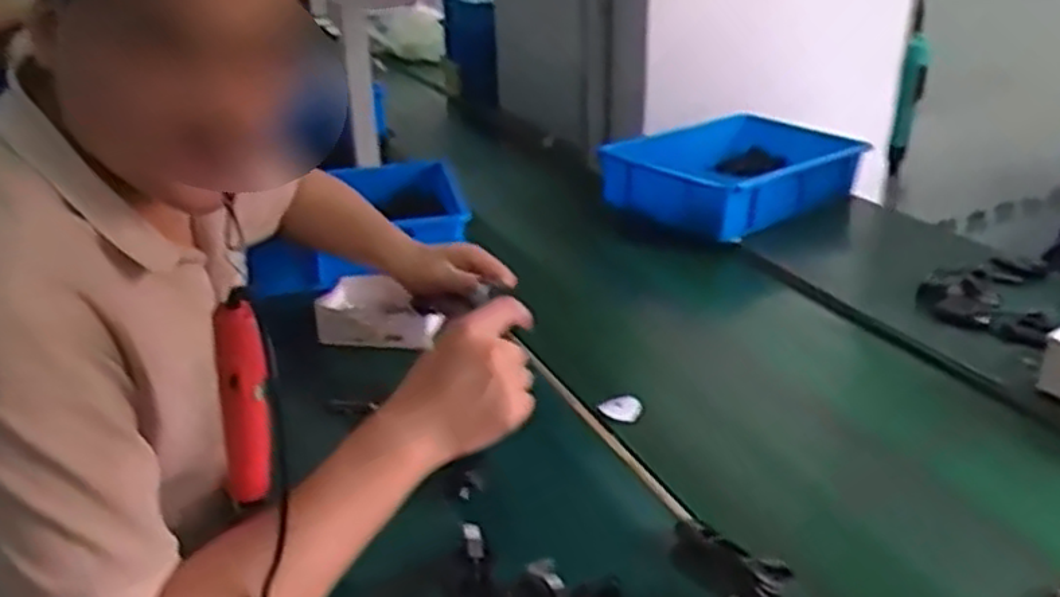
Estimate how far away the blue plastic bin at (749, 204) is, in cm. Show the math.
Opposite edges: (612, 206), (871, 146)
True size across the view ≈ 43.5 cm
Apparent size = √((871 - 612)² + (206 - 146)²) = 266 px
Focal length ≈ 850 px
Distance = focal length · true size / apparent size = 850 · 43.5 / 266 = 139.0 cm
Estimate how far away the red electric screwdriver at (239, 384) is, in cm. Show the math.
Opposite edges: (235, 287), (254, 503)
True size across the view ≈ 15.5 cm
Apparent size = √((254 - 235)² + (503 - 287)²) = 217 px
Distance = focal length · true size / apparent size = 850 · 15.5 / 217 = 60.7 cm
